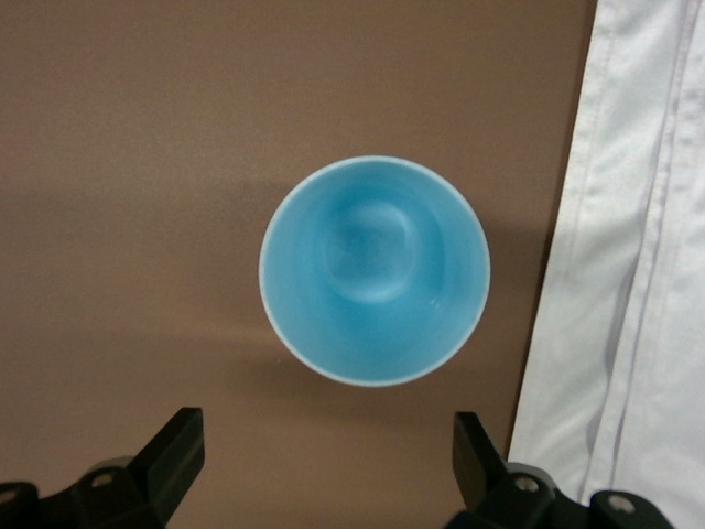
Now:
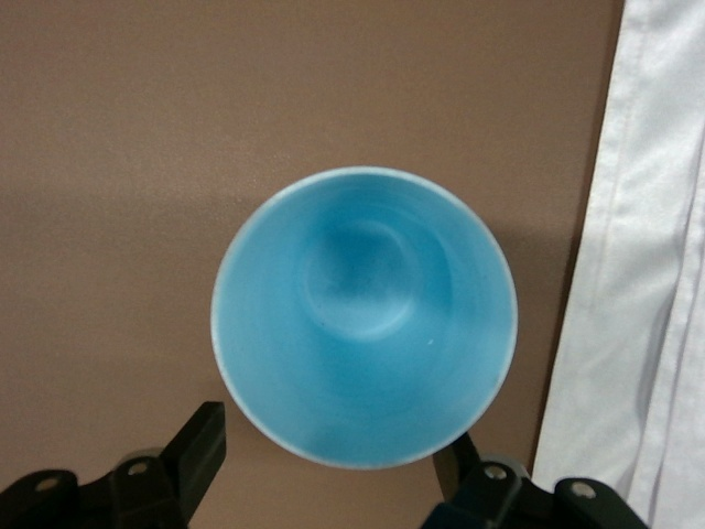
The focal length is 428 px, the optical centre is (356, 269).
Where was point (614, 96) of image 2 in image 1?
[585, 93]
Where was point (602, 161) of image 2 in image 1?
[575, 149]
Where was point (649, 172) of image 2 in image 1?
[616, 158]
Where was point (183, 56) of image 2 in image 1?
[220, 62]
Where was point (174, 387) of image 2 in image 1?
[213, 343]
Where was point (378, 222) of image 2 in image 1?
[385, 202]
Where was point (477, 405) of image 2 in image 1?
[460, 337]
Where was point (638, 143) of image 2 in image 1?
[607, 134]
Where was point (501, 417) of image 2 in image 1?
[490, 368]
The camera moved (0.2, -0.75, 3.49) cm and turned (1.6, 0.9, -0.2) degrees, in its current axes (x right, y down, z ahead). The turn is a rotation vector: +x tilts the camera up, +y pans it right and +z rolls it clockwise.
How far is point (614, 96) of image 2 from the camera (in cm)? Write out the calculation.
Match in image 1: (585, 93)
Lens distortion: small
Corrected for the turn = (585, 93) rotated by (-1.6, -0.9, 0.2) degrees = (575, 109)
Disparity in x = 575 - 614 = -39 px
Pixels from centre = 575 - 356 = 219 px
Depth = (focal length * move right - pixels from centre * move ahead) / disparity = (428 * 0.2 - 219 * 3.49) / (-39) = (85.6 - 764.31) / (-39) = -678.71 / (-39) = 17.4 cm
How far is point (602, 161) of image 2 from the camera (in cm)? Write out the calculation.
Match in image 1: (575, 149)
Lens distortion: small
Corrected for the turn = (575, 149) rotated by (-1.6, -0.9, 0.2) degrees = (565, 163)
Disparity in x = 565 - 602 = -37 px
Pixels from centre = 565 - 356 = 209 px
Depth = (focal length * move right - pixels from centre * move ahead) / disparity = (428 * 0.2 - 209 * 3.49) / (-37) = (85.6 - 729.41) / (-37) = -643.81 / (-37) = 17.4 cm
